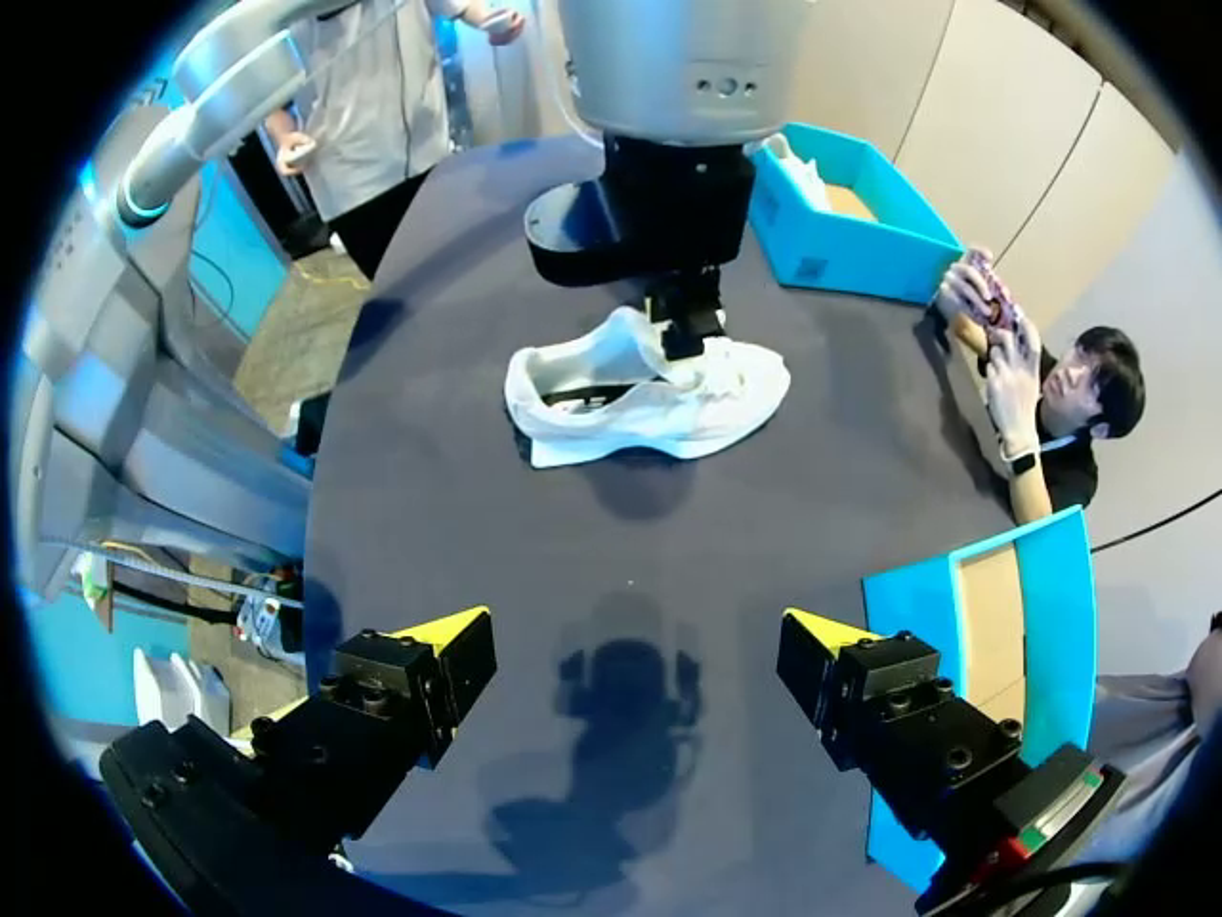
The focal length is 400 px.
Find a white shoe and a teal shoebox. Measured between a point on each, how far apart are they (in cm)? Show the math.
White shoe: at (592, 396), depth ≈ 39.6 cm
Teal shoebox: at (892, 256), depth ≈ 43.3 cm
Difference in the image plane ≈ 47.2 cm
Depth difference = 43.3 - 39.6 = 3.7 cm
Straight-line distance = √(difference in the image plane² + depth difference²) = √(47.2² + 3.7²) = 47.3 cm
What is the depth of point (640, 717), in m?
0.325
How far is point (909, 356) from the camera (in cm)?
48.1
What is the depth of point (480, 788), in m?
0.288
